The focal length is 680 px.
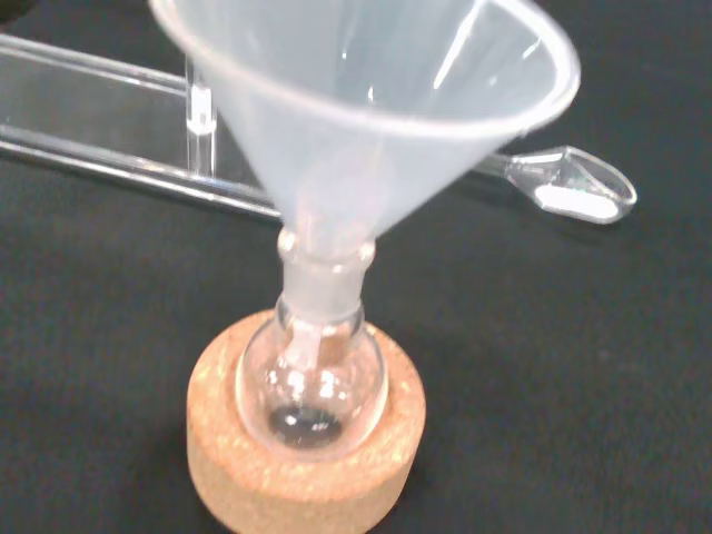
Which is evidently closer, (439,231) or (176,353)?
(176,353)

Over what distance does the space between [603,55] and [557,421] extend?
406mm

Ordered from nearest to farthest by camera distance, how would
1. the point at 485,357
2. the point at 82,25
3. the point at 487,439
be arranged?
the point at 487,439 → the point at 485,357 → the point at 82,25

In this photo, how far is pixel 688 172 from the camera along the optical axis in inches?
17.39

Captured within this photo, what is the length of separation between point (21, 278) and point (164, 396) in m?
0.09

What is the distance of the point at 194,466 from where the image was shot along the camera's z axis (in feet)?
0.72

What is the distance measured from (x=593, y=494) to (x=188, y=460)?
144mm

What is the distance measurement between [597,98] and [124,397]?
1.338 ft

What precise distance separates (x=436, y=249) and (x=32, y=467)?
201 millimetres

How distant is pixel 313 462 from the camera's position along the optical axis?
205 mm

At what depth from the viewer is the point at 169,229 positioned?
32.1cm

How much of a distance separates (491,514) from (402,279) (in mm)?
118

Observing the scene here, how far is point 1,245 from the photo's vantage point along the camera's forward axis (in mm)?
296

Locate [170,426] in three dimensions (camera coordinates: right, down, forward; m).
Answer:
(-0.067, 0.056, 0.242)

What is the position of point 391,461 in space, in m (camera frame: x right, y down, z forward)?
(0.010, 0.060, 0.210)

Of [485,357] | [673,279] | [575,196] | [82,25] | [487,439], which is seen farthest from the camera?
[82,25]

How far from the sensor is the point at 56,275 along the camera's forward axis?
0.29 m

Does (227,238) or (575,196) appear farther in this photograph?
(575,196)

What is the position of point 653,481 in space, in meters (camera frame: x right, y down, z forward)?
(0.110, 0.080, 0.257)

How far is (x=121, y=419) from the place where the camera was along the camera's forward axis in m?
0.24

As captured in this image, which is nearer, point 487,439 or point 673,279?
point 487,439

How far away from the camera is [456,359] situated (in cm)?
28.7

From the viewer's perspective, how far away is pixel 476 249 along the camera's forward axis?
346mm
